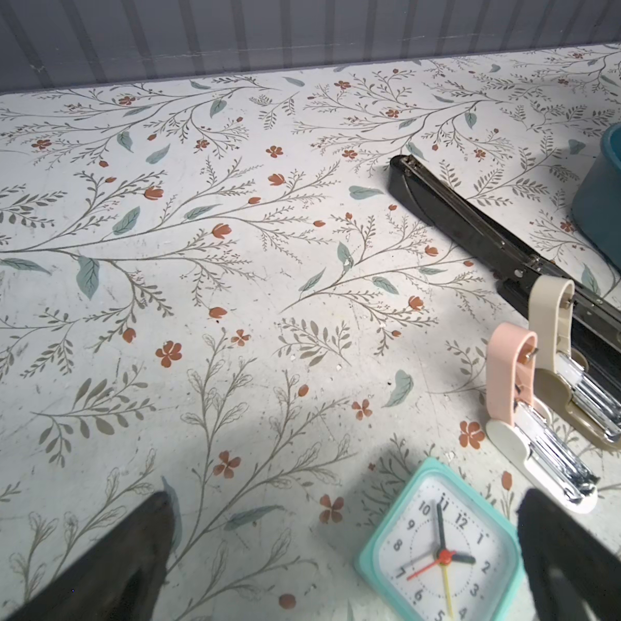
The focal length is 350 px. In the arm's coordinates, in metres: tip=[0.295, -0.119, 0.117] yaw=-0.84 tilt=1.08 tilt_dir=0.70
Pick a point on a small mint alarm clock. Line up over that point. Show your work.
Small mint alarm clock: pixel (438, 555)
Where the gripper would land: (331, 542)
Error right in the picture ≈ 0.048 m
Error up in the picture ≈ -0.007 m
Picture right, in the arm's axes = (cos(yaw), sin(yaw)) = (cos(-0.84), sin(-0.84)) = (0.667, -0.745)
Picture up, in the arm's axes = (-sin(yaw), cos(yaw)) = (0.745, 0.667)
Move = error right × picture right + error up × picture up = 0.048 × (0.667, -0.745) + (-0.007) × (0.745, 0.667) = (0.027, -0.040) m
Goal = tip + move = (0.295, -0.119) + (0.027, -0.040) = (0.322, -0.159) m
Distance to move = √(0.027² + (-0.040)²) = 0.048 m
Lined up before moving (within 0.02 m)? 0.048 ≥ 0.02, so no
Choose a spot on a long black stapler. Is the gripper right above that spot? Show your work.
Long black stapler: pixel (475, 237)
Where the gripper would land: (331, 542)
Error right in the picture ≈ 0.109 m
Error up in the picture ≈ 0.186 m
Picture right, in the arm's axes = (cos(yaw), sin(yaw)) = (cos(-0.84), sin(-0.84)) = (0.667, -0.745)
Picture up, in the arm's axes = (-sin(yaw), cos(yaw)) = (0.745, 0.667)
Move = error right × picture right + error up × picture up = 0.109 × (0.667, -0.745) + 0.186 × (0.745, 0.667) = (0.211, 0.043) m
Goal = tip + move = (0.295, -0.119) + (0.211, 0.043) = (0.506, -0.076) m
Distance to move = √(0.211² + 0.043²) = 0.215 m
Lined up (within 0.02 m)? 0.215 ≥ 0.02, so no
